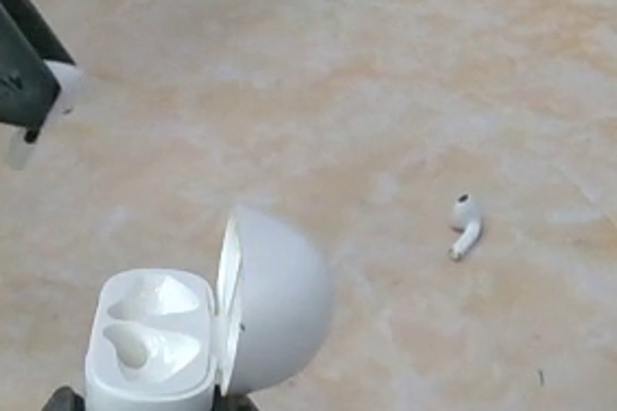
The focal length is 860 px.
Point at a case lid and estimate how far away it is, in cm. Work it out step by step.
Position in the image: (274, 272)
Edges: (270, 385), (279, 220)
Apparent span = sqrt((279 - 270)^2 + (385 - 220)^2) = 165 px
True span ≈ 2.7 cm
Depth = focal length * true span / apparent span = 860 * 2.7 / 165 = 14.1 cm
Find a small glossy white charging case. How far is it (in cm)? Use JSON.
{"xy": [171, 337], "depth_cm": 13.5}
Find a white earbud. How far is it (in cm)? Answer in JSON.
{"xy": [469, 213], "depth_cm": 39.1}
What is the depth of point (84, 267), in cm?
41.9
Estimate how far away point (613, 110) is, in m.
0.45
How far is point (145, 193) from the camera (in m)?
0.45
